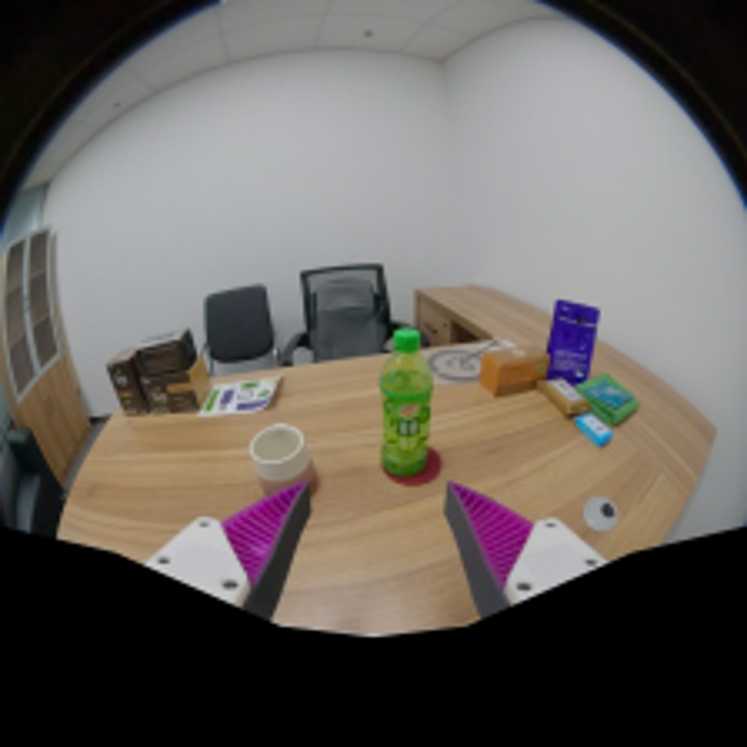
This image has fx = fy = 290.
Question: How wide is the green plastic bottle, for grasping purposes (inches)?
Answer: Approx. 2.0 inches

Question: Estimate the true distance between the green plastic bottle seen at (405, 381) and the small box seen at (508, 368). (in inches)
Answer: Approx. 11.8 inches

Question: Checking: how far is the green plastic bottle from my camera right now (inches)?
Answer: Approx. 12.7 inches

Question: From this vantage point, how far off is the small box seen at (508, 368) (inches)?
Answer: Approx. 20.5 inches

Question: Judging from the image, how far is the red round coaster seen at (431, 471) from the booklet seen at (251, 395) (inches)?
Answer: Approx. 16.2 inches

